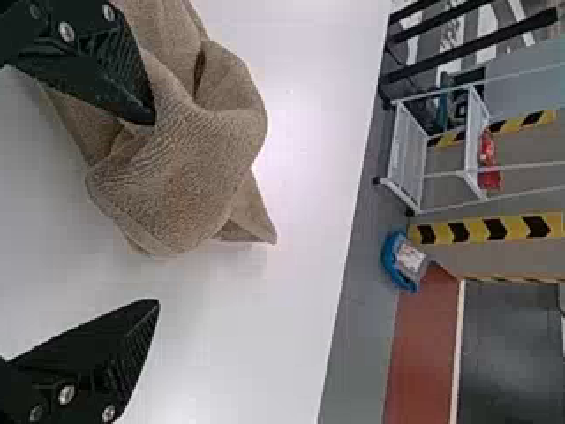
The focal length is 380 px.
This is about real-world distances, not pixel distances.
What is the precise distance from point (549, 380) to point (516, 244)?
3.55 metres

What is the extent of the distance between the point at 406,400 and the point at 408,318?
1.431 feet

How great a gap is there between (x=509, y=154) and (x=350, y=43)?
1877 millimetres

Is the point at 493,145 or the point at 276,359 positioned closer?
the point at 276,359

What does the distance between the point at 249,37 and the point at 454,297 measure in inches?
107.03

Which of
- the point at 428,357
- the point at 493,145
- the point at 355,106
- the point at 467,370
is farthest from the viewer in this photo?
the point at 467,370

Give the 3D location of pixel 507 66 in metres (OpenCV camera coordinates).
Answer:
(1.445, -0.936, 2.354)

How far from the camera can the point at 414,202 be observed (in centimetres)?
222.9

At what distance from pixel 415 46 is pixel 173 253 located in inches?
111.09

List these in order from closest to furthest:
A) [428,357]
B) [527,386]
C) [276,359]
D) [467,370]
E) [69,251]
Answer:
[69,251]
[276,359]
[428,357]
[467,370]
[527,386]

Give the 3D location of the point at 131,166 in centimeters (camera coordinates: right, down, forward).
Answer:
(-8.8, -2.6, 23.0)

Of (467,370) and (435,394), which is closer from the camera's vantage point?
(435,394)

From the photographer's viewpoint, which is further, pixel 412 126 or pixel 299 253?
pixel 412 126

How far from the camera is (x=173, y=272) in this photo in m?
0.33

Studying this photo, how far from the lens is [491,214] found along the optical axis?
1.97 m

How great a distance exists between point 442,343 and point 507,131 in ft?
4.57

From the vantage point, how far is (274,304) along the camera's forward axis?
1.313 feet

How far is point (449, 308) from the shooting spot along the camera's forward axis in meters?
2.60

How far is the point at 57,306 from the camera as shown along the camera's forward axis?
0.879 ft

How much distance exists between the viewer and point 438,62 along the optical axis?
80.17 inches

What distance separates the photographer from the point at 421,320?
2.29 meters

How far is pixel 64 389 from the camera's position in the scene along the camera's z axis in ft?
0.40

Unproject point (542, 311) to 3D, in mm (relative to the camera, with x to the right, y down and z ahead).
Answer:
(3199, 1228, 4490)
